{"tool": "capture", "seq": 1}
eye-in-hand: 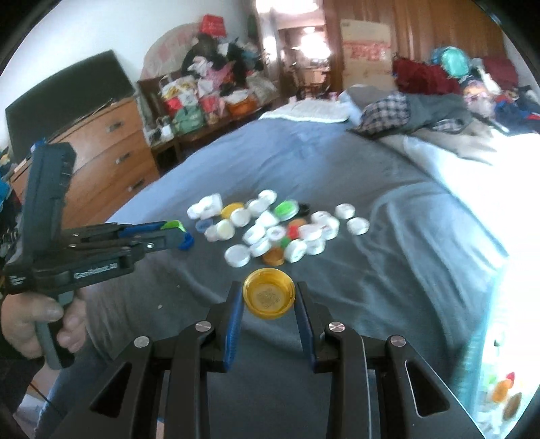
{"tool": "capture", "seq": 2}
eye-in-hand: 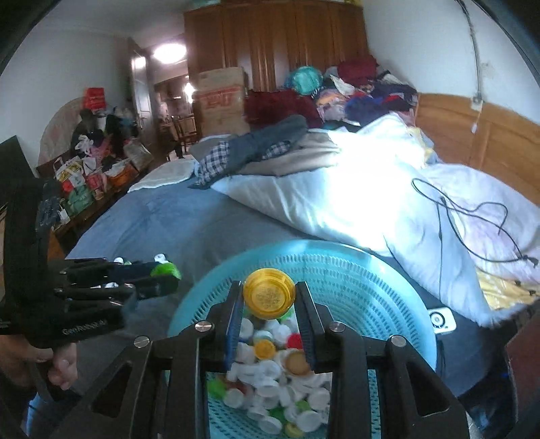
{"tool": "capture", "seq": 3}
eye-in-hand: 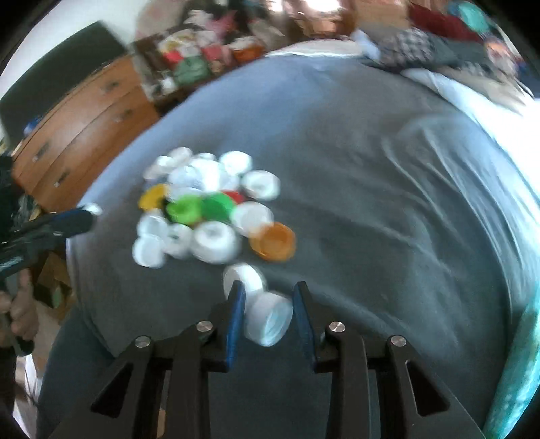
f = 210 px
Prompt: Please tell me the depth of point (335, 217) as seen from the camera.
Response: The camera is 6.8in from point (335, 217).

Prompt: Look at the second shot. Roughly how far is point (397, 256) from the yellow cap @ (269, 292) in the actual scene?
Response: I'd say 17.0in.

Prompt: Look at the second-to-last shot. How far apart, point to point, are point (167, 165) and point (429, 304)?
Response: Best guess: 59.7in.

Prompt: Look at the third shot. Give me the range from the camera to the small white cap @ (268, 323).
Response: Looks like 4.0in.

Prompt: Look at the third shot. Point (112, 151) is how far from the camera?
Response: The depth is 30.5in.

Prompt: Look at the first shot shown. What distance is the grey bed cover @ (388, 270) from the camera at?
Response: Close to 9.8in.

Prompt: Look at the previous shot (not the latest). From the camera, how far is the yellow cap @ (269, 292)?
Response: 4.3in, roughly.

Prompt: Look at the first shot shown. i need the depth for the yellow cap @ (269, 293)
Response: It's about 4.3in away.

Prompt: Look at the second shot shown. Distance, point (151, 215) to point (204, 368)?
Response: About 32.0in.

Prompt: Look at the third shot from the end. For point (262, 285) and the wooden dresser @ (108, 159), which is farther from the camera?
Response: The more distant is the wooden dresser @ (108, 159).

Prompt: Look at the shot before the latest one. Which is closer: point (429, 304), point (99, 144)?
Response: Point (429, 304), I think.

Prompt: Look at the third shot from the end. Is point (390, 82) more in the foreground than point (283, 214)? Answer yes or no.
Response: no

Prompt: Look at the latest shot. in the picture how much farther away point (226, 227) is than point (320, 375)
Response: Around 2.4in, I think.

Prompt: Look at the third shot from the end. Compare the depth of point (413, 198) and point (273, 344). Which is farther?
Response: Looks like point (413, 198).

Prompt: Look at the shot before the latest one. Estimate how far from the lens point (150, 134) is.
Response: It's roughly 83.3in from the lens.

